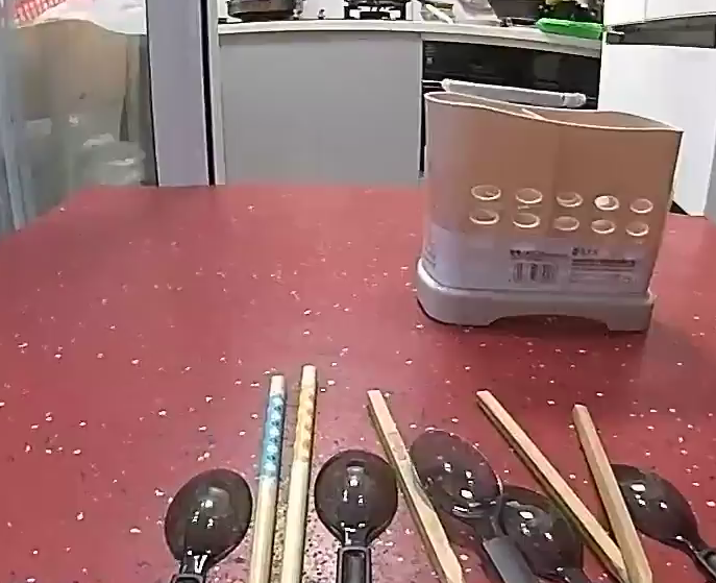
[request] Which is farther from the spot the photo was taken from, the spot at [544, 552] or the spot at [480, 57]?
[reply] The spot at [480, 57].
[request] camera to the spot at [330, 252] distance pls
[m]
[reply] Around 0.527 metres.
[request] Estimate how far from the lens the spot at [331, 443] is. [m]
[reply] Around 0.276 metres.
[request] which one is more distant the spot at [58, 273] or the spot at [515, 171]
[reply] The spot at [58, 273].
[request] Tell me how far into the scene the spot at [702, 544] sits, measured from the camera. [m]
[reply] Around 0.212 metres.
[request] How far are the spot at [330, 252] and the spot at [544, 552] from each other, in m?
[reply] Around 0.351 metres.
